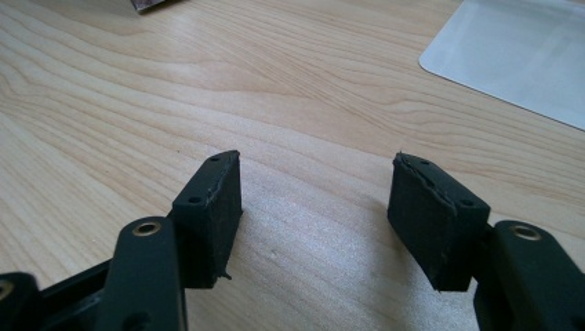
more remote of point [152, 24] and point [417, 316] ... point [152, 24]
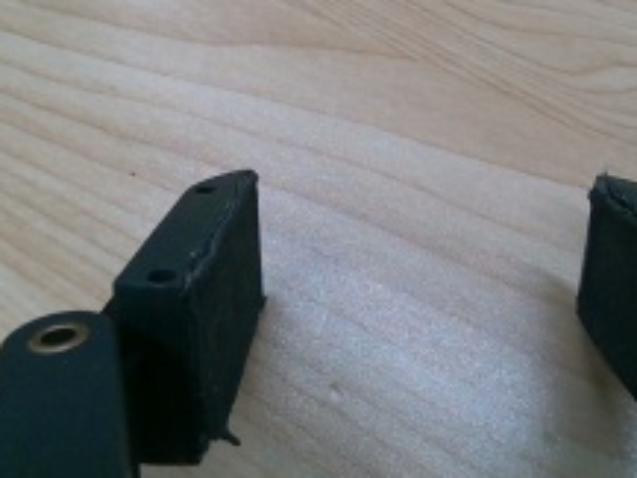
more remote of point [13, 24] and point [626, 315] ... point [13, 24]
